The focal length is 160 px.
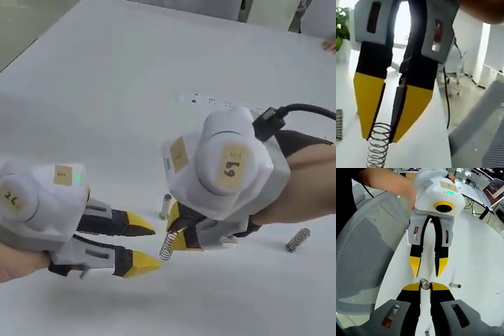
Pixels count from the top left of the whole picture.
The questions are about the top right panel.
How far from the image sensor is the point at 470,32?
470.5 cm

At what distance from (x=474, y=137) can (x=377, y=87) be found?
27.6cm

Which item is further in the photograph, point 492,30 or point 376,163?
point 492,30

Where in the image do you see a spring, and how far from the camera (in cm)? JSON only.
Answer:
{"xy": [378, 149], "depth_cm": 11.0}

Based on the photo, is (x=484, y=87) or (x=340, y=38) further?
(x=484, y=87)

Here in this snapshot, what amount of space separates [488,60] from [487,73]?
61.8cm

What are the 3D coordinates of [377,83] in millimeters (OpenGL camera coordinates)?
(-27, 0, -100)

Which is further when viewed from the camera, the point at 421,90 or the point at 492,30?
the point at 492,30

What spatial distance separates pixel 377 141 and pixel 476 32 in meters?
5.288

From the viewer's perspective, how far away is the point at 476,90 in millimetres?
4054

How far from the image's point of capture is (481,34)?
4.761 metres

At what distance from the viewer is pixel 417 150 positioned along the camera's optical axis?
0.267 metres

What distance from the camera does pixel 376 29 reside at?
10.0 centimetres

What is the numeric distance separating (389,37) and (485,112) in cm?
27.4

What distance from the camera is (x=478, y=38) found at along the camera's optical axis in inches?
189.03

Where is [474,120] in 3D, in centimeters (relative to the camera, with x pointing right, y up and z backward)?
(12.0, -7.1, -31.9)

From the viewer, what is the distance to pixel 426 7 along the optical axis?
11.4 centimetres

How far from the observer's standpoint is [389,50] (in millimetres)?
104
